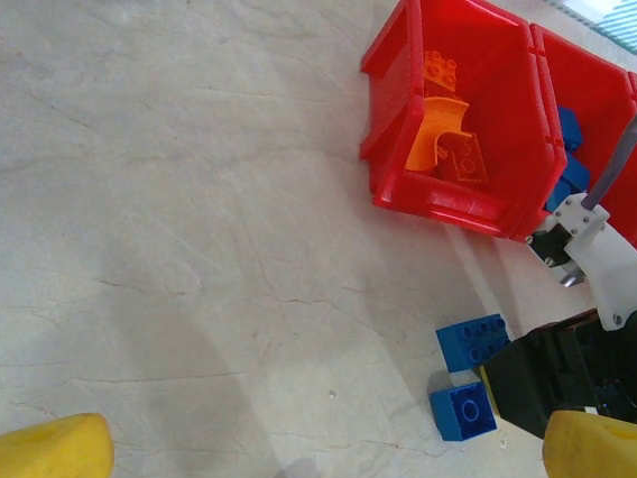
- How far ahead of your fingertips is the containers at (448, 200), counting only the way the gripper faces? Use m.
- 0.237 m
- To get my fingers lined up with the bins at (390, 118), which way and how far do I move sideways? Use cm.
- right by 4.6 cm
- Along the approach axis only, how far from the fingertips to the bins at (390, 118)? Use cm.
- 24.9 cm
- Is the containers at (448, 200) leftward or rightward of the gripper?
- right
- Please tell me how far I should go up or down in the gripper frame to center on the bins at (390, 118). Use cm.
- up by 3.4 cm
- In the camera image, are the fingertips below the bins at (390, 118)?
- yes
